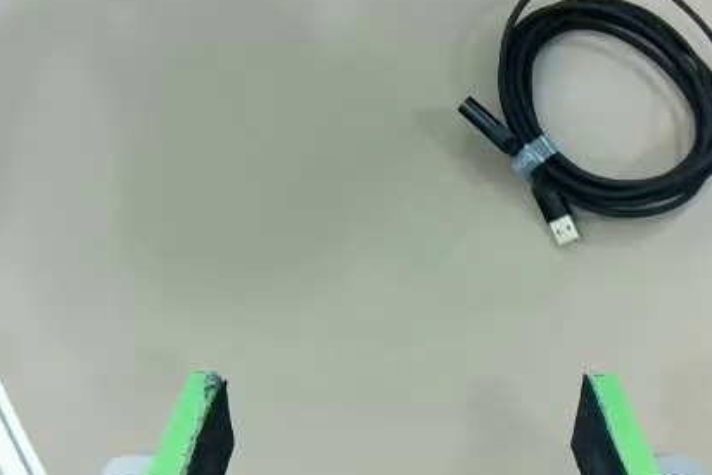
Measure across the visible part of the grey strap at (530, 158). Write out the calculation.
Real size ≈ 2.2 cm
Endpoints: (517, 173), (548, 140)
Size in the image = √((548 − 517)² + (173 − 140)²) = 45 px
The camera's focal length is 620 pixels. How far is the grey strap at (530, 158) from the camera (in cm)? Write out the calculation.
Depth = focal length × real size / size in the image = 620 × 2.2 / 45 = 30.3 cm
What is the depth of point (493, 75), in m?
0.33
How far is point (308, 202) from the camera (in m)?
0.32
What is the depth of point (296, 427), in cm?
29.2
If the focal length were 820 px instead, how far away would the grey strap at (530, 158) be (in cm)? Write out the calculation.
Depth = focal length × real size / size in the image = 820 × 2.2 / 45 = 40.1 cm
